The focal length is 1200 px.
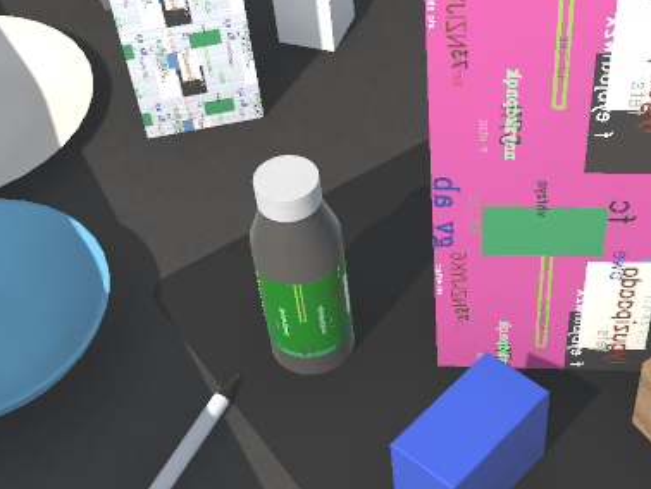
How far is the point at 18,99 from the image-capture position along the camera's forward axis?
0.79 meters

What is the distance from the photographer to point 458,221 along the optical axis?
533 millimetres

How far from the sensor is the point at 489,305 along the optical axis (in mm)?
573

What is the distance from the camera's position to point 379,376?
612mm

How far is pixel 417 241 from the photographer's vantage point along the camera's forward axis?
0.67 meters

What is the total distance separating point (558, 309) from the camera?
56.9cm
